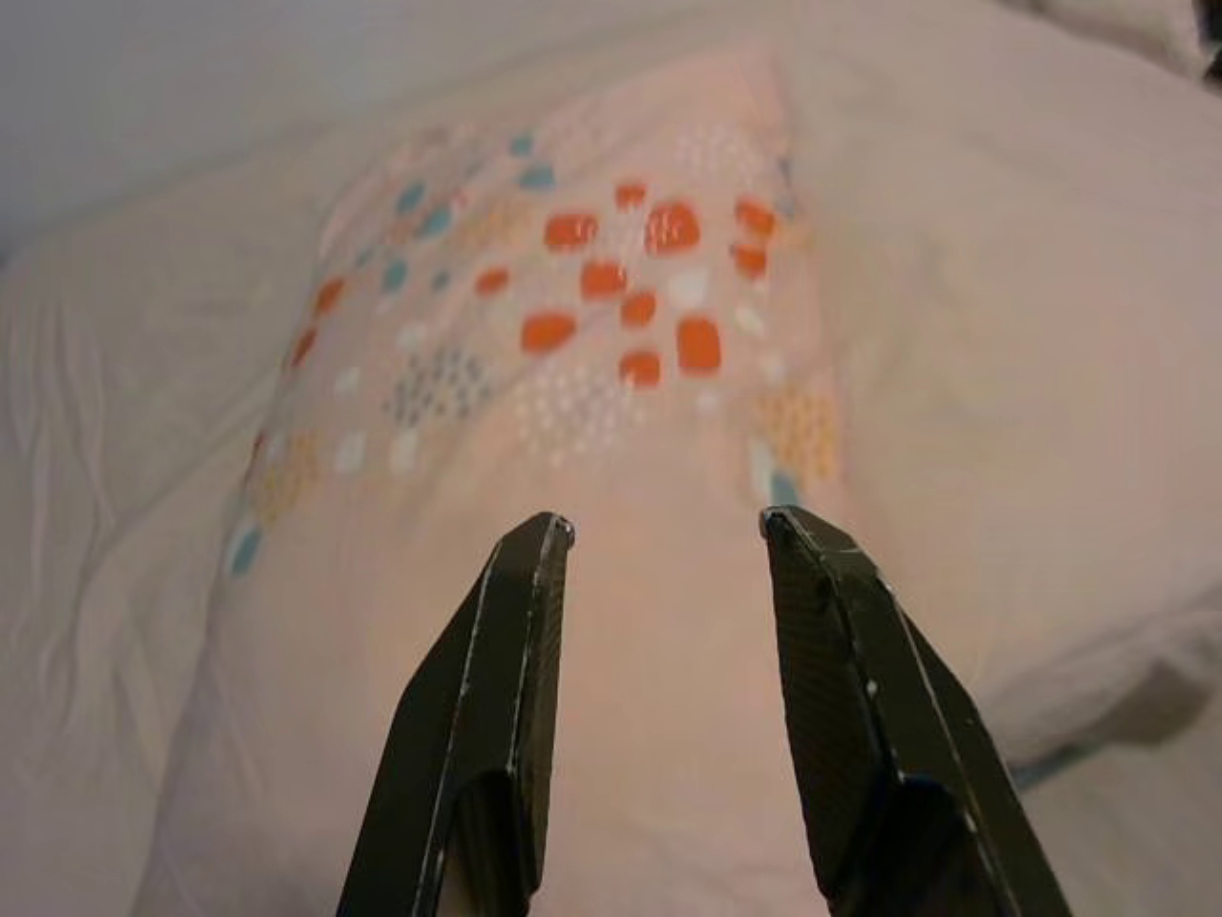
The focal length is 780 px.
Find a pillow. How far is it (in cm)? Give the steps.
Pixel: (562, 319)
Edge pixels: (245, 482), (841, 482)
Size in the image = 841 − 245 = 596 px
Real size ≈ 33.1 cm
Distance from the camera = focal length × real size / size in the image = 780 × 33.1 / 596 = 43.3 cm
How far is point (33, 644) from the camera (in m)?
0.56
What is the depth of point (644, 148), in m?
0.50
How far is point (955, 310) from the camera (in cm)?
57.2
